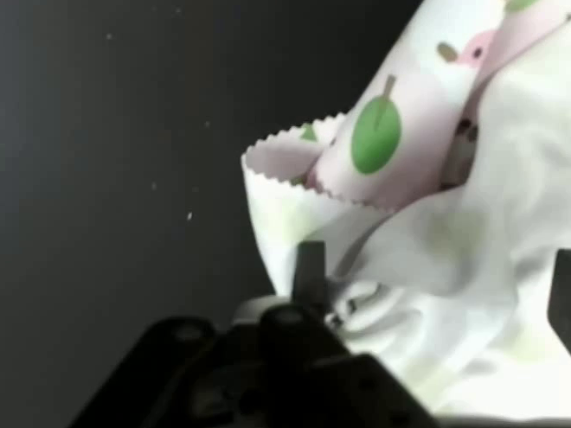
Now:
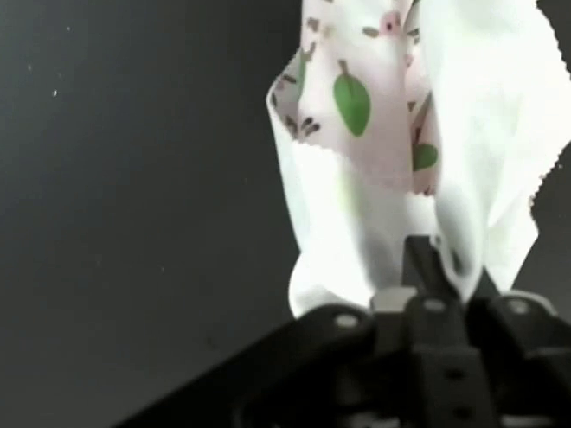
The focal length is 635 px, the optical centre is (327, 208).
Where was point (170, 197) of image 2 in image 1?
hidden
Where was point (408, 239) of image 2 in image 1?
moved
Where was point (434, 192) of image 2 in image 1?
moved
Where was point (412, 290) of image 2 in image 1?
on the gripper
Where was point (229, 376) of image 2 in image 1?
on the gripper
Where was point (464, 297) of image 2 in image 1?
on the gripper
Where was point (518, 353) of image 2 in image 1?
on the gripper
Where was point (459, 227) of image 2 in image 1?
moved
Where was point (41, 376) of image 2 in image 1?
out of view
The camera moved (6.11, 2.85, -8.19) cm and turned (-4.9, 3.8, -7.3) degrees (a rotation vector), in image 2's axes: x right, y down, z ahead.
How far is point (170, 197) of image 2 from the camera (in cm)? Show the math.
In image 1: hidden, so can't triangulate
Depth by eye ≈ 28.7 cm
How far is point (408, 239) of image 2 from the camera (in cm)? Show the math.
In image 1: it moved, so can't triangulate
Depth by eye ≈ 16.5 cm
